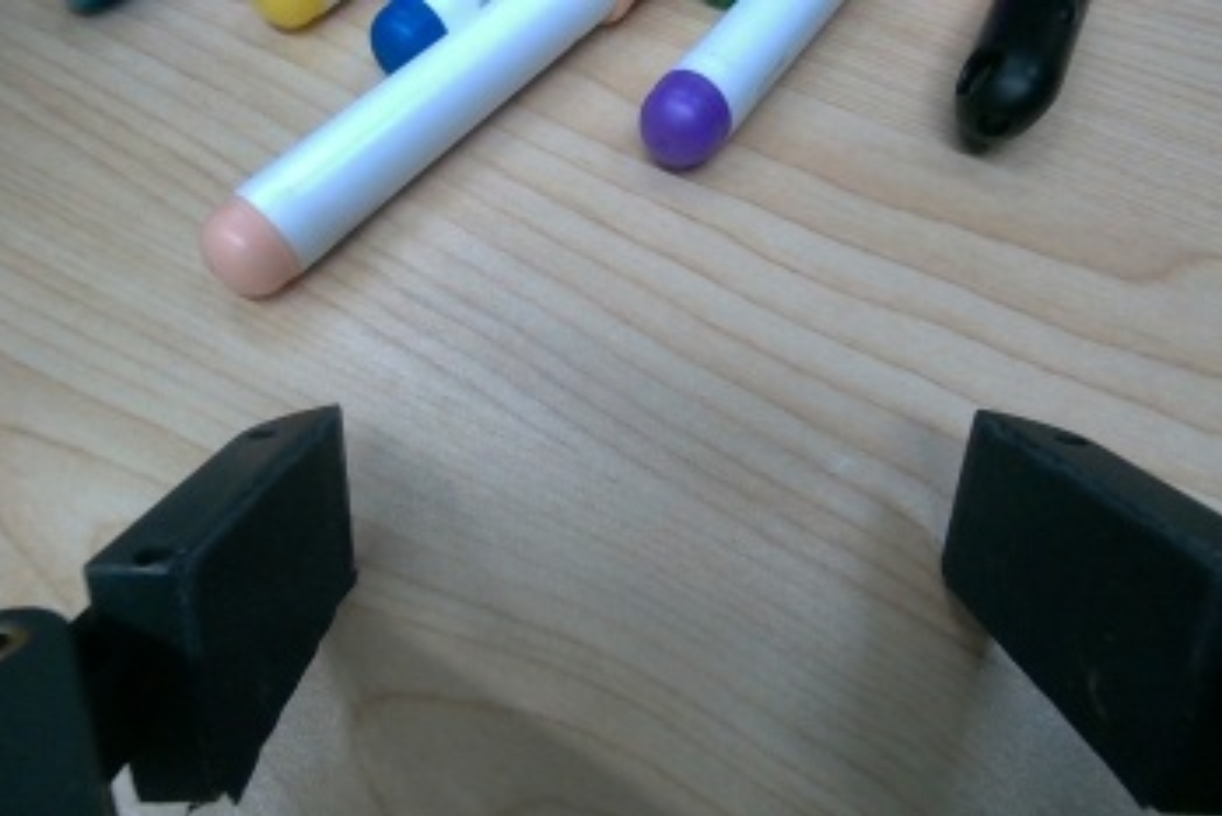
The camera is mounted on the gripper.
Q: For this image, determine the depth of the purple cap at <688, 117>. Answer in cm. A rough figure will do.
A: 12
Q: For the purple cap at <688, 117>, is its width over 4 centimeters?
A: No.
Q: Please tell me the depth of the peach cap at <253, 246> as seen from the camera. Answer in cm. A rough figure will do.
A: 11
